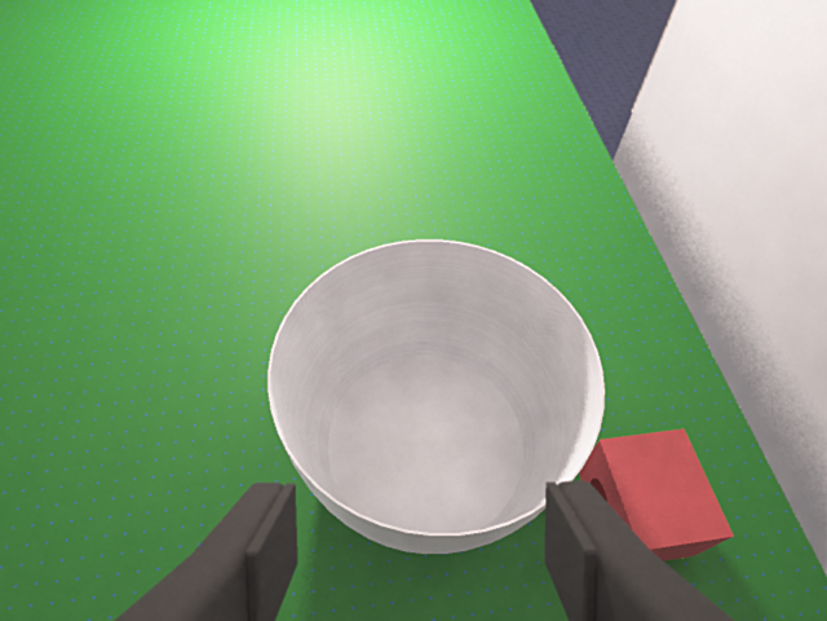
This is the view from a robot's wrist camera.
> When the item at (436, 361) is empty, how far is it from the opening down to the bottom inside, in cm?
11
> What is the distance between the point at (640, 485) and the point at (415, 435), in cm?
15
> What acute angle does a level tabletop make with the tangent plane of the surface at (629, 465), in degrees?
0
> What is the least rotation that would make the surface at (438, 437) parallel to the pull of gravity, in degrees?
90
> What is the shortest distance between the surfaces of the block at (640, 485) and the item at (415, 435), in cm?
2
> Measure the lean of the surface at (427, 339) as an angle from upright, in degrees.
20
